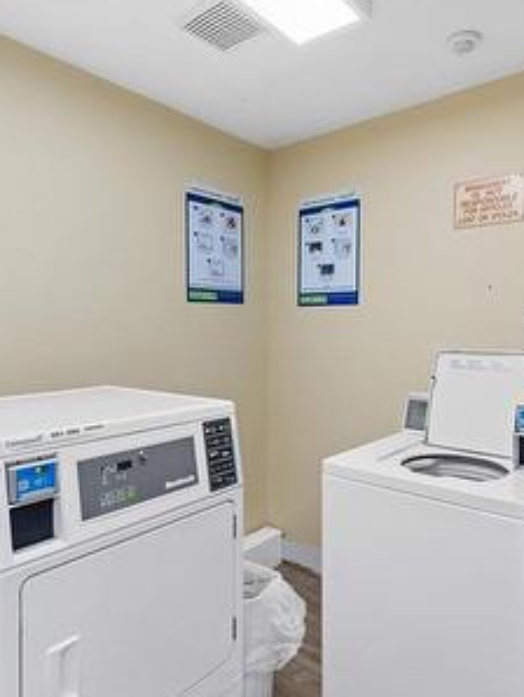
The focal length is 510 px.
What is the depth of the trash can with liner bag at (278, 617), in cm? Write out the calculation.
Opposite edges: (272, 568), (273, 672)
True size ≈ 34.7 cm
Size in pixels = √((273 - 272)² + (672 - 568)²) = 104 px
Distance = focal length × true size / size in pixels = 510 × 34.7 / 104 = 170.2 cm
